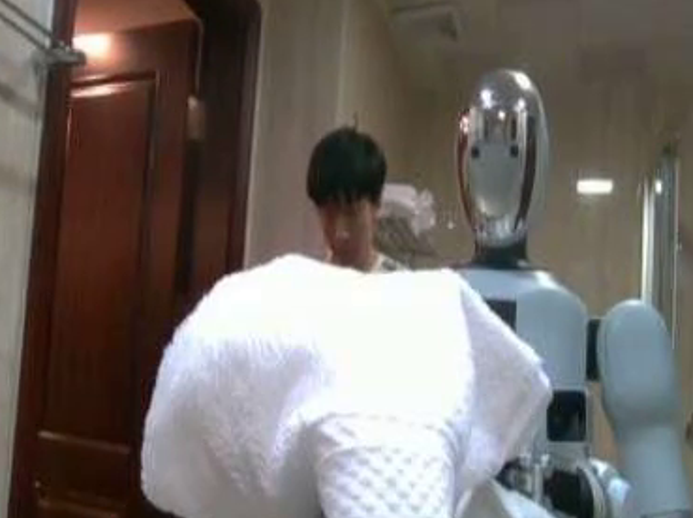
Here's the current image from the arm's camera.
Point [160, 271] vs point [367, 72], which is nearer the lens?
point [160, 271]
Point [635, 473] vs point [295, 151], which is nearer the lens?
point [635, 473]
Point [620, 243] vs point [143, 391], which is nearer the lens?
point [143, 391]
What's the range from the camera to point [686, 213]?
approx. 2.49 m
